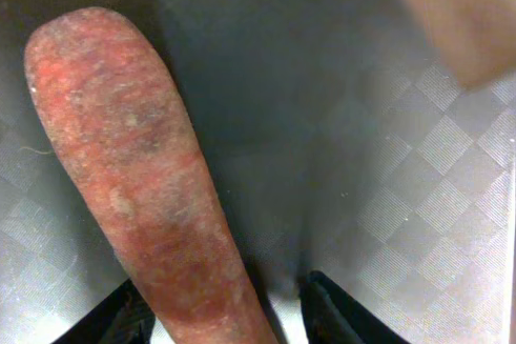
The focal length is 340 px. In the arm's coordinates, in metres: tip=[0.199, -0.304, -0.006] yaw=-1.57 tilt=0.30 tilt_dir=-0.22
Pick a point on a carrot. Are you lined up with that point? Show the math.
Carrot: at (106, 97)
Spot straight below the gripper: (220, 290)
Gap right in the picture ≈ -0.024 m
Gap up in the picture ≈ 0.052 m
Picture right, in the arm's axes = (cos(yaw), sin(yaw)) = (cos(-1.57), sin(-1.57)) = (0.001, -1.000)
Picture up, in the arm's axes = (-sin(yaw), cos(yaw)) = (1.000, 0.001)
Move = gap right * picture right + gap up * picture up = -0.024 * (0.001, -1.000) + 0.052 * (1.000, 0.001) = (0.052, 0.024) m
Goal = tip + move = (0.199, -0.304) + (0.052, 0.024) = (0.251, -0.280) m
Length of the move = sqrt(0.052^2 + 0.024^2) = 0.057 m
Lined up (within 0.02 m)? 0.057 >= 0.02, so no
